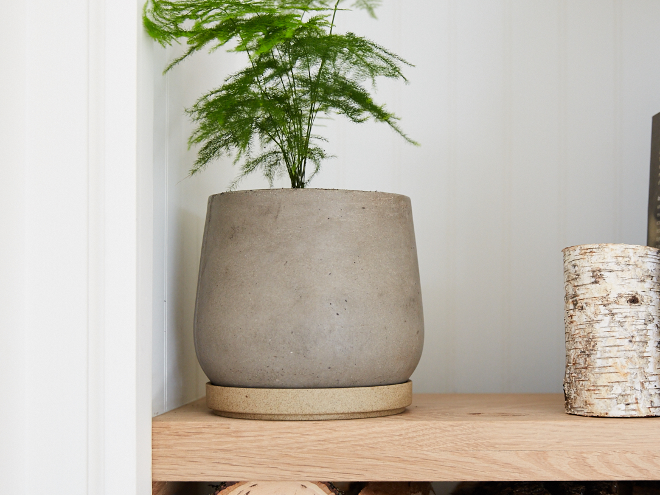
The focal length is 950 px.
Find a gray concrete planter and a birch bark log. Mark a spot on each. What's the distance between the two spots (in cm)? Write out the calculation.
Gray concrete planter: pixel (308, 290), depth ≈ 55.4 cm
Birch bark log: pixel (615, 331), depth ≈ 55.7 cm
Offset across the image ≈ 18.1 cm
Depth offset = 55.7 - 55.4 = 0.3 cm
Straight-line distance = sqrt(offset across the image^2 + depth offset^2) = sqrt(18.1^2 + 0.3^2) = 18.1 cm
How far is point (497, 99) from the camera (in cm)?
79.6
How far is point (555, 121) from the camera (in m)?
0.793
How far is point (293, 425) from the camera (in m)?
0.539
